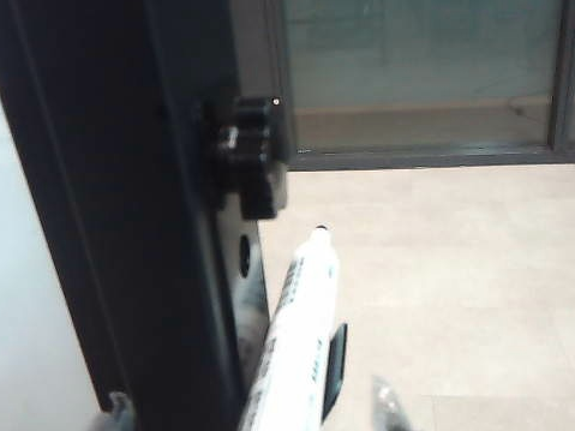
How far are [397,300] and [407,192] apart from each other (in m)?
0.654

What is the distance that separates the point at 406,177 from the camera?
84.50 inches

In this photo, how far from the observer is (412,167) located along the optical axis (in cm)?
215.8

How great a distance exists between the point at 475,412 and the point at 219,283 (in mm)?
1169

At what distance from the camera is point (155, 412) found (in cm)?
11.1

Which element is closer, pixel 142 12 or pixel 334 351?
pixel 142 12

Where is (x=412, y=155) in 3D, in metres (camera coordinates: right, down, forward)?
(0.491, -0.236, 2.124)

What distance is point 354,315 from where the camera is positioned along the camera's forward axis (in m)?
1.457

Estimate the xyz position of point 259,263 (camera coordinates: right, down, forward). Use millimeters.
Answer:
(-7, 12, 132)

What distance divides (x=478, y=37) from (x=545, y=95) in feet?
1.103

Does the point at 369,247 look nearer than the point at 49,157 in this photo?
No

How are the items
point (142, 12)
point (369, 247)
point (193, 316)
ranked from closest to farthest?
point (142, 12)
point (193, 316)
point (369, 247)

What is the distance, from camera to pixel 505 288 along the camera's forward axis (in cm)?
147.9

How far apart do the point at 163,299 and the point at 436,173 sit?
2.157 m

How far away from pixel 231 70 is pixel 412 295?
146.0 cm

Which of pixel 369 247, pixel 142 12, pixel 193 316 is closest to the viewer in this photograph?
pixel 142 12

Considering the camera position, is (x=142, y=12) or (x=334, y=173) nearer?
(x=142, y=12)

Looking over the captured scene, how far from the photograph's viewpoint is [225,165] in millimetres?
92

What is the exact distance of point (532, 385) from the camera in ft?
3.840

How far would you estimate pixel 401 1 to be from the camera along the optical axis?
6.234 ft

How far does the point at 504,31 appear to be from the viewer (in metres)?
1.898

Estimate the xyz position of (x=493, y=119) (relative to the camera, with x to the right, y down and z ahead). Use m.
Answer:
(0.782, -0.364, 2.042)

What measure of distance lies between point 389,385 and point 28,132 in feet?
4.027
